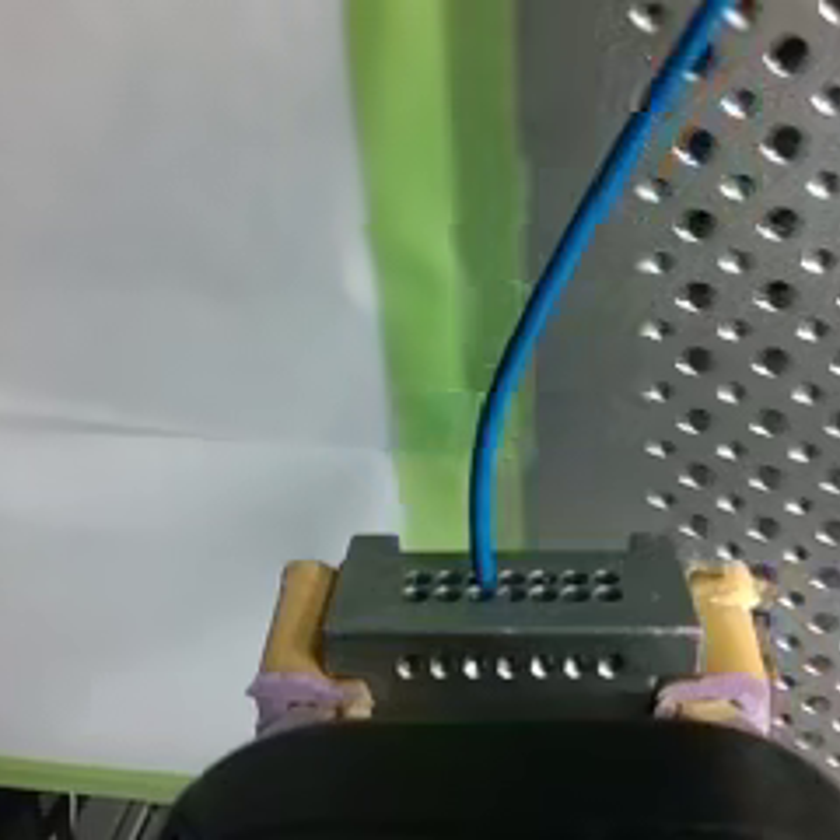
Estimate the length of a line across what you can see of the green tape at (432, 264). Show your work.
Physical span ≈ 4.1 cm
Edge pixels: (381, 279), (524, 272)
Span in the image = √((524 − 381)² + (279 − 272)²) = 143 px
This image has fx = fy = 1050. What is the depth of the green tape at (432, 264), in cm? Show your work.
Distance = focal length × physical span ÷ span in the image = 1050 × 4.1 ÷ 143 = 30.1 cm
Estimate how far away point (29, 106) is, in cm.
28.4
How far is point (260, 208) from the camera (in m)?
0.290
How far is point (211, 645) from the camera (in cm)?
40.6
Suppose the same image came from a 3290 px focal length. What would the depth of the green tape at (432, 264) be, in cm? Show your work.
Distance = focal length × physical span ÷ span in the image = 3290 × 4.1 ÷ 143 = 94.3 cm
